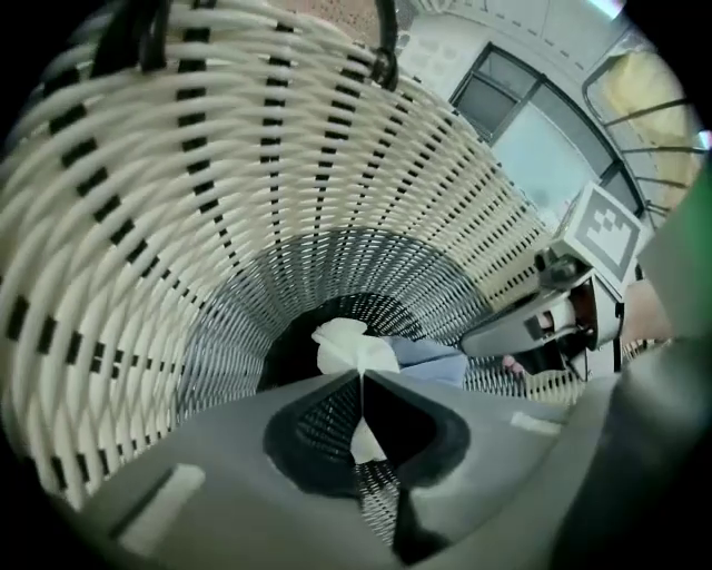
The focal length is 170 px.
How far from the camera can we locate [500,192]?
15.1 cm

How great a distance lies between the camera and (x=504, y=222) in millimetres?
172

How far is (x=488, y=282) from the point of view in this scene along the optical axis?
8.28 inches

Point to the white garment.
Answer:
[349, 347]

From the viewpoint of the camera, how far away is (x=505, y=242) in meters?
0.182
